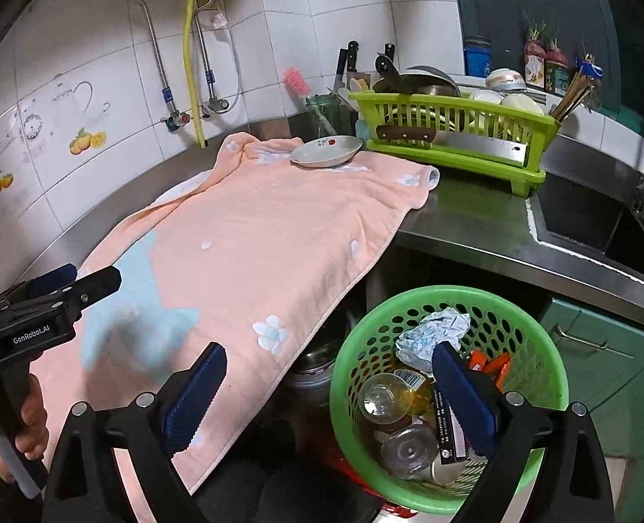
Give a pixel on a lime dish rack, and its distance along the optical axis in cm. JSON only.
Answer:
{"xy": [453, 120], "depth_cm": 41.4}

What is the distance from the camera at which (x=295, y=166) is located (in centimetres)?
62.2

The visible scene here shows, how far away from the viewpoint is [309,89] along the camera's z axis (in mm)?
642

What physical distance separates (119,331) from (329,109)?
73.8cm

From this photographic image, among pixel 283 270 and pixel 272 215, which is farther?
pixel 272 215

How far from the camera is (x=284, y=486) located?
0.782 feet

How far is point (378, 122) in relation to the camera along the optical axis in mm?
503

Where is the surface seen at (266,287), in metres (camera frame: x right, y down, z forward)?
(-0.067, 0.031, 0.314)

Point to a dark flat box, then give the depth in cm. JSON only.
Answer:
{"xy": [447, 426], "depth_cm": 23.4}

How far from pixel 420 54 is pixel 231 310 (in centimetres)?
81.4

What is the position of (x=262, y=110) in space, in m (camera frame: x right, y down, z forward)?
(-0.189, -0.478, 0.725)

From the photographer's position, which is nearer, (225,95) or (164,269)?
(164,269)

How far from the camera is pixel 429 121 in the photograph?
0.430 metres

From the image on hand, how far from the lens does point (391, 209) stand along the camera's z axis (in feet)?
1.303

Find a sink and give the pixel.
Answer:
(587,219)

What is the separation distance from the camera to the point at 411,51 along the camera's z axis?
0.566 m

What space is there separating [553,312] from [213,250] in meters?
0.548

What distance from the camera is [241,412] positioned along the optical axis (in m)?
0.226

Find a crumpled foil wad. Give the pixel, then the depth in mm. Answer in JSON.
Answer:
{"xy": [434, 329], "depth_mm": 290}

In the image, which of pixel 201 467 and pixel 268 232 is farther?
pixel 268 232

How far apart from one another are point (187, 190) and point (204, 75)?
34.9 centimetres

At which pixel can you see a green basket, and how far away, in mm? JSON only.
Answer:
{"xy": [522, 331], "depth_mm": 256}
